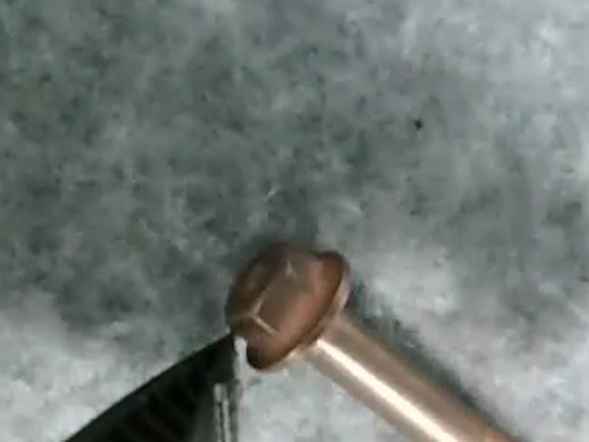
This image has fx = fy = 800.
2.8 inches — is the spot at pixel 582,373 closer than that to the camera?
No.

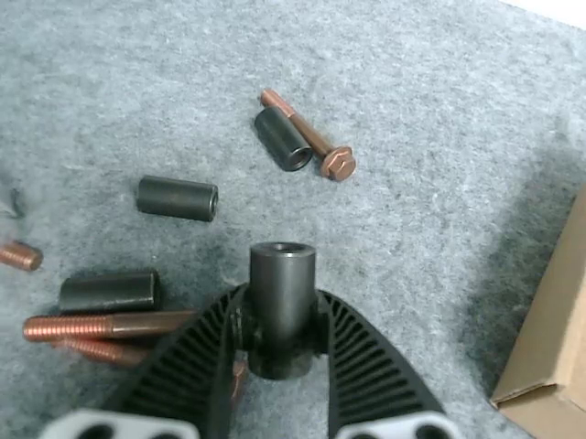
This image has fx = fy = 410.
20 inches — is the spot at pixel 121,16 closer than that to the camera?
Yes.

